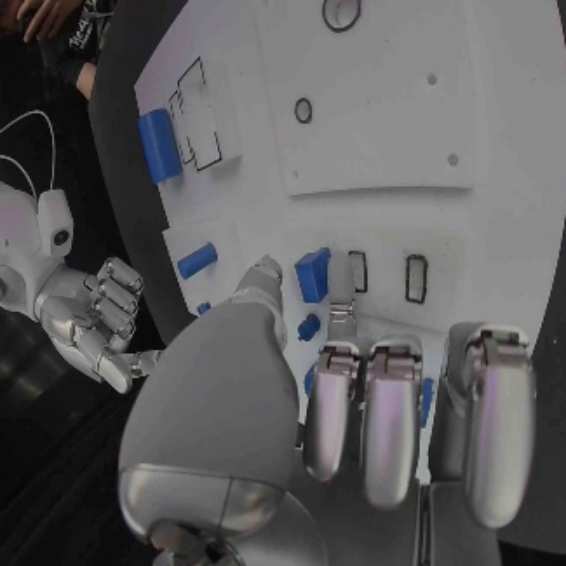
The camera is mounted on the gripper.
From this vantage point, how far off is the blue block at (310, 269)? A rough figure will do.
13 cm

Work out whether point (110, 128) or point (253, 235) is the more distant one.
point (110, 128)

Depth reading at point (418, 298)? A rough figure will do.
12 cm

How far into the scene is point (424, 309), counting from the camera? A rough figure will do.
12 cm

Now find how far the blue block at (310, 269) is from point (424, 309). A rough figure will do.
7 cm

Find which of point (194, 246) and point (415, 192) lies farther from the camera.
point (194, 246)

How much distance lies between point (418, 298) and point (110, 128), point to point? A rough figure will do.
55 cm

distance camera point (98, 417)
A rough figure will do.
88 cm

